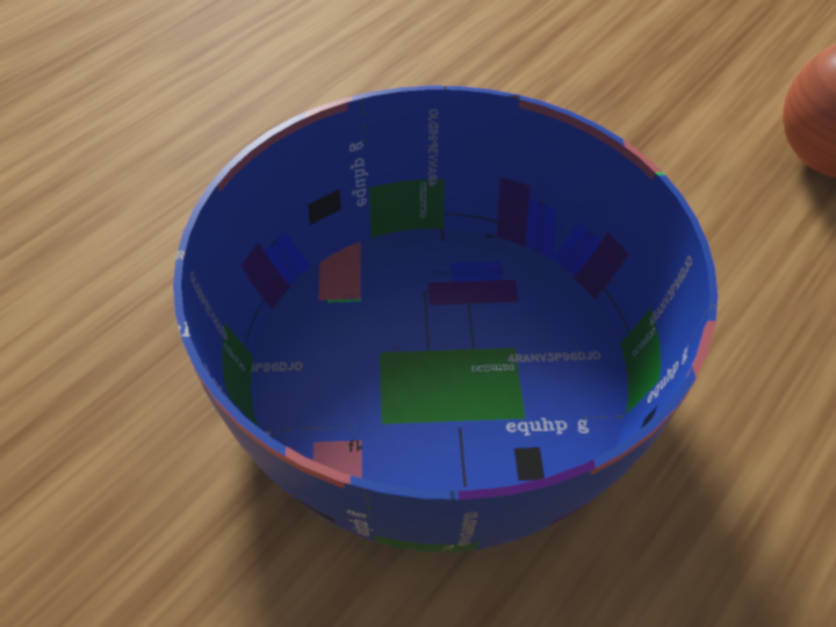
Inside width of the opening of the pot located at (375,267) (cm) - 17.6 cm
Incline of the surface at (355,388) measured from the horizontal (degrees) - 0 degrees
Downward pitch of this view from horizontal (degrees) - 52 degrees
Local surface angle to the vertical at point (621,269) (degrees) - 13 degrees
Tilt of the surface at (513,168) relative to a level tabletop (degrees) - 80 degrees
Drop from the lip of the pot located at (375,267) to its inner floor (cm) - 6.9 cm
